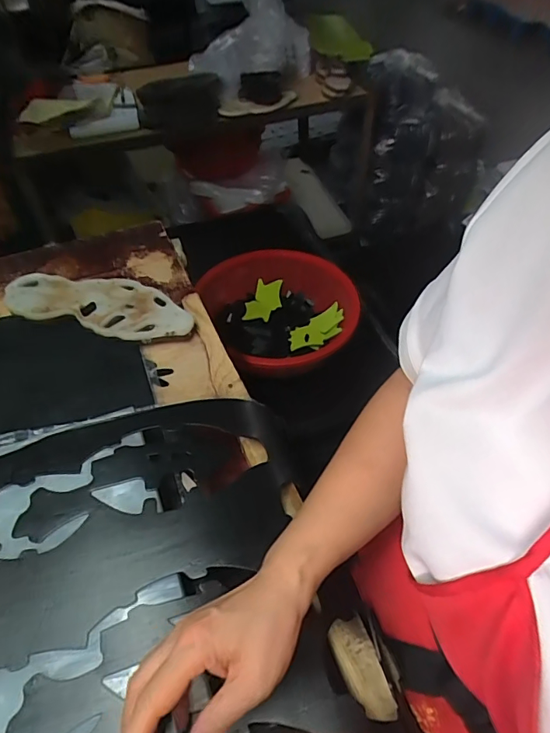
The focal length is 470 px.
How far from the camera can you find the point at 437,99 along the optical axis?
67.24 inches

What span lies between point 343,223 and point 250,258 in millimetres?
783

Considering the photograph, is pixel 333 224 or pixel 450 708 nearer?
pixel 450 708

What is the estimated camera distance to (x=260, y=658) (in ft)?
0.962

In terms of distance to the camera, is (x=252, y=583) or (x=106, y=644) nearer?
(x=252, y=583)

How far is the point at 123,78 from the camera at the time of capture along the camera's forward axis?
1433 millimetres

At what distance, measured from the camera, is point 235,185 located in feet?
5.761

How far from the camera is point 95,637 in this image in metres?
0.370

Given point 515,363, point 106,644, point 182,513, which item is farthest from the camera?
point 182,513

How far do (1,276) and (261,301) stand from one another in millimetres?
668

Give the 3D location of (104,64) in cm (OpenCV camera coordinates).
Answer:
(-57.4, -101.6, 157.1)

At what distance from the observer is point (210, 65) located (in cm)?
135.0

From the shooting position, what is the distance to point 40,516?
0.431 meters

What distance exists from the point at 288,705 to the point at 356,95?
171.6 centimetres

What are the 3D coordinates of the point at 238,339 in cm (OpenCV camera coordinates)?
(-8.9, -6.6, 115.1)

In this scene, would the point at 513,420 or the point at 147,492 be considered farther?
the point at 147,492

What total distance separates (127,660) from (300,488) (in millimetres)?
217

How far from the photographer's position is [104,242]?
0.785 meters

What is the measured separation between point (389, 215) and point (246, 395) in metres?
1.580

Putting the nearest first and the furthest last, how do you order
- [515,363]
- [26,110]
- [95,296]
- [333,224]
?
[515,363], [95,296], [26,110], [333,224]

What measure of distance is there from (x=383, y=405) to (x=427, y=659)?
18.9 cm

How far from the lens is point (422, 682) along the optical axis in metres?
0.336

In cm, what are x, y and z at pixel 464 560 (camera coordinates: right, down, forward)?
(9.9, 10.1, 24.3)
